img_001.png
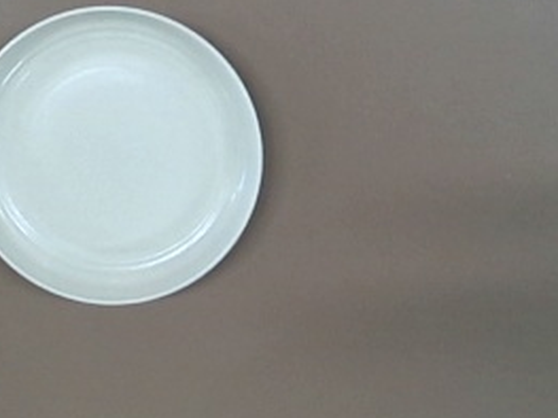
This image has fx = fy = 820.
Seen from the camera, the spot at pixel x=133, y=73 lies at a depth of 53.2 cm.
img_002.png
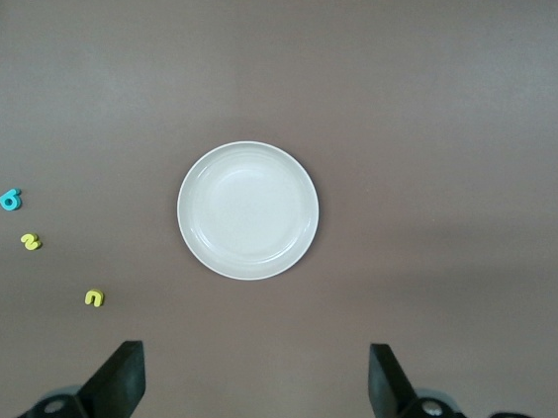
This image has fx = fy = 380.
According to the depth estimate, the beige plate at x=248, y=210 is 55.6 cm from the camera.
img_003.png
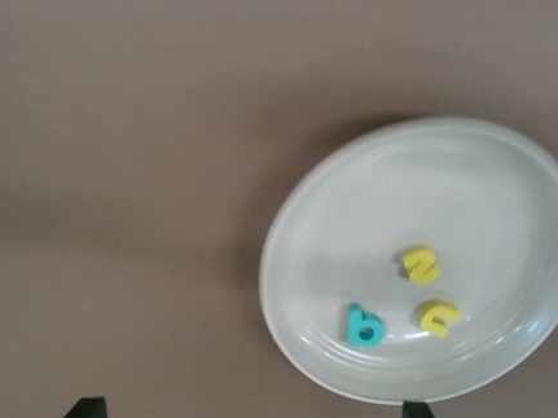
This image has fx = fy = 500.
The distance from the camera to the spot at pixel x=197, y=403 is 36.9 cm.
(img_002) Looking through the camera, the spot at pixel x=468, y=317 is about 58.1 cm away.
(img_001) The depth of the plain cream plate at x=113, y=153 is 54.5 cm.
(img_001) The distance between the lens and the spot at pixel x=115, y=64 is 53.0 cm.
